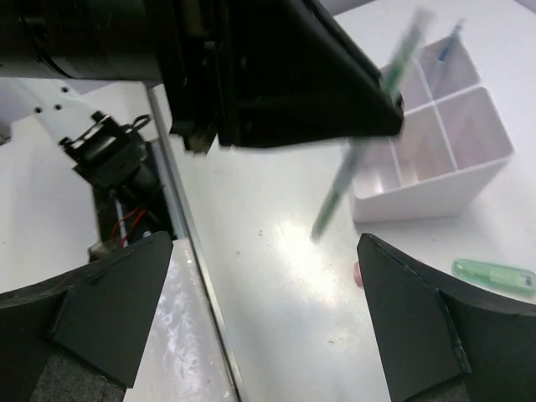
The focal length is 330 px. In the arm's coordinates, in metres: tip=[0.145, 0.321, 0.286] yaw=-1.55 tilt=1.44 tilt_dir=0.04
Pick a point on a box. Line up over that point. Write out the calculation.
Box: pixel (389, 177)
Where the gripper would land: (308, 341)
Offset right in the image ≈ 0.114 m
Offset up in the image ≈ 0.178 m
Image right, in the arm's axes = (cos(yaw), sin(yaw)) = (cos(-1.55), sin(-1.55)) = (0.021, -1.000)
Image up, in the arm's axes = (-sin(yaw), cos(yaw)) = (1.000, 0.021)
Move = offset right × image right + offset up × image up = 0.114 × (0.021, -1.000) + 0.178 × (1.000, 0.021) = (0.180, -0.110) m
Target = tip + move = (0.145, 0.321) + (0.180, -0.110) = (0.325, 0.211) m
Distance to move = √(0.180² + (-0.110)²) = 0.211 m
Lined up before the move (within 0.02 m)? 0.211 ≥ 0.02, so no
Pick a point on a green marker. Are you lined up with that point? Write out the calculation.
Green marker: pixel (400, 64)
Where the gripper would land: (308, 341)
Offset right in the image ≈ 0.069 m
Offset up in the image ≈ 0.068 m
Image right, in the arm's axes = (cos(yaw), sin(yaw)) = (cos(-1.55), sin(-1.55)) = (0.021, -1.000)
Image up, in the arm's axes = (-sin(yaw), cos(yaw)) = (1.000, 0.021)
Move = offset right × image right + offset up × image up = 0.069 × (0.021, -1.000) + 0.068 × (1.000, 0.021) = (0.069, -0.068) m
Target = tip + move = (0.145, 0.321) + (0.069, -0.068) = (0.214, 0.253) m
Distance to move = √(0.069² + (-0.068)²) = 0.097 m
Lined up (within 0.02 m)? 0.097 ≥ 0.02, so no
